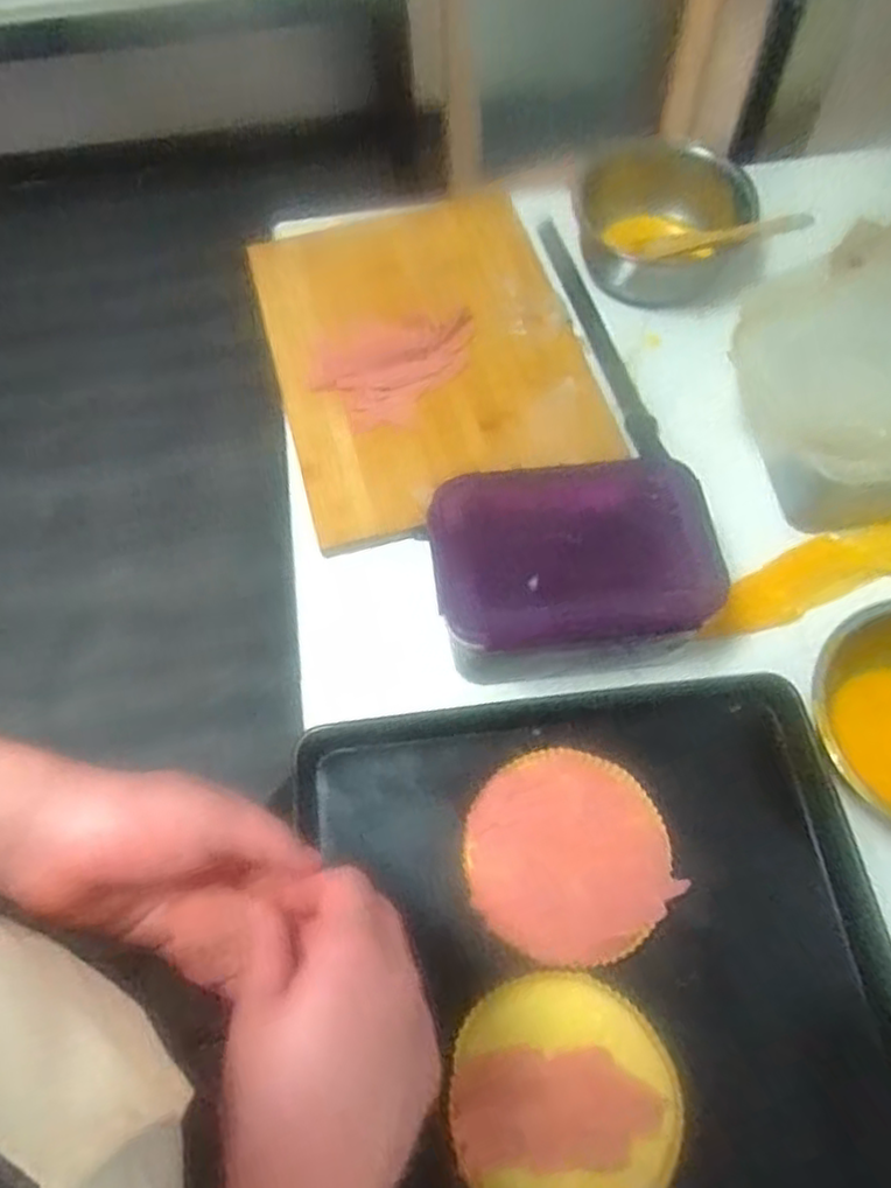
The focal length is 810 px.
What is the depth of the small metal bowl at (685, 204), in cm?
86.6
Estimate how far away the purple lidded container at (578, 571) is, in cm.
67.1
